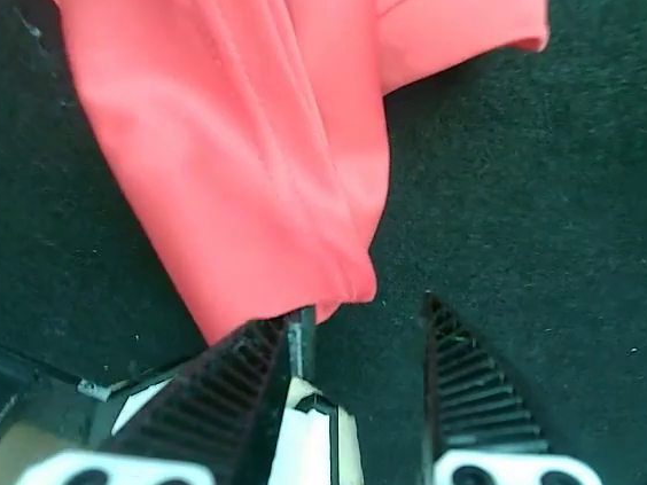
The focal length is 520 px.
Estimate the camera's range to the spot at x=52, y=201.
In this image, the depth of the spot at x=52, y=201 is roughly 21.1cm.

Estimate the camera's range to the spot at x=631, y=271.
In this image, the depth of the spot at x=631, y=271 is roughly 20.4cm.

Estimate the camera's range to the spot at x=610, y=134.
In this image, the depth of the spot at x=610, y=134 is roughly 18.1cm.

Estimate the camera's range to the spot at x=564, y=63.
In this image, the depth of the spot at x=564, y=63 is roughly 17.2cm.

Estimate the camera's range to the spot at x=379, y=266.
In this image, the depth of the spot at x=379, y=266 is roughly 21.1cm.

